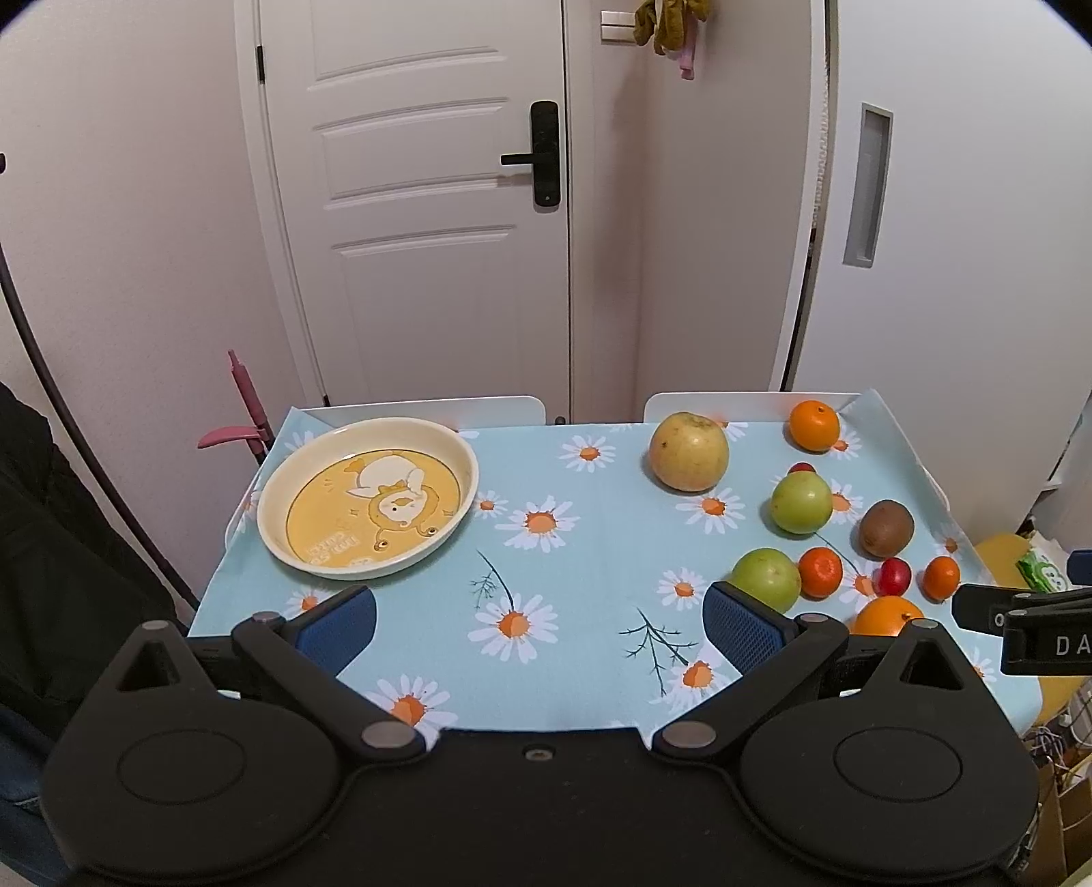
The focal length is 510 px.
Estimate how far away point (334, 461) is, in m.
0.491
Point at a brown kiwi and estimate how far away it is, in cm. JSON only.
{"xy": [886, 529], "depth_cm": 36.6}
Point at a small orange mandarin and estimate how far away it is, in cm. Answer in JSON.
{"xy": [814, 426], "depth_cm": 48.2}
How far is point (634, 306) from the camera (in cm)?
136.0
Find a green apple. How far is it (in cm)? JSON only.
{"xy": [802, 503], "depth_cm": 38.4}
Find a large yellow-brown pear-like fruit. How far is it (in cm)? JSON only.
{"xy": [688, 452], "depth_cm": 42.9}
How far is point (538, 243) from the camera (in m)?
1.240
